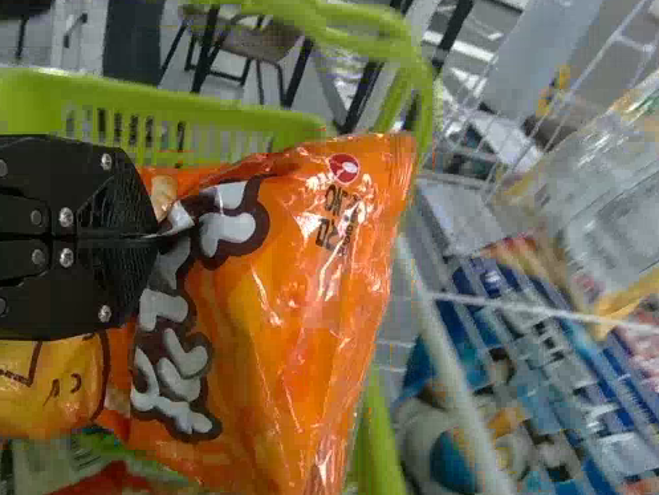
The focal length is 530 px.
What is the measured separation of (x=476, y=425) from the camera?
0.256 metres

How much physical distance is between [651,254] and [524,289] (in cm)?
10.3

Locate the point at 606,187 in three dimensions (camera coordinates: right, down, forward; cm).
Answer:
(21.6, -4.7, 40.3)

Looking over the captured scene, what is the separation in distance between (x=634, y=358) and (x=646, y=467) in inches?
3.10

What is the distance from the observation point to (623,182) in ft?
1.295

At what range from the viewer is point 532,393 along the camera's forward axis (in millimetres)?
404

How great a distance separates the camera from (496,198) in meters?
0.509

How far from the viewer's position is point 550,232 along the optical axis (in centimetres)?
43.1

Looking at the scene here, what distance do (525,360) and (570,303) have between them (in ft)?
0.192

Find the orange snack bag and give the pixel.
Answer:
(280, 304)

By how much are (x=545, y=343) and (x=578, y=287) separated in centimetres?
5.2

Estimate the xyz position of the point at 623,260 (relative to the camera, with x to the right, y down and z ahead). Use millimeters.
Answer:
(215, 10, 379)

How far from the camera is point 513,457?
1.309ft

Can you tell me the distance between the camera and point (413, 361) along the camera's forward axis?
1.741ft

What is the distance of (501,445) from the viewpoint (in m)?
0.409
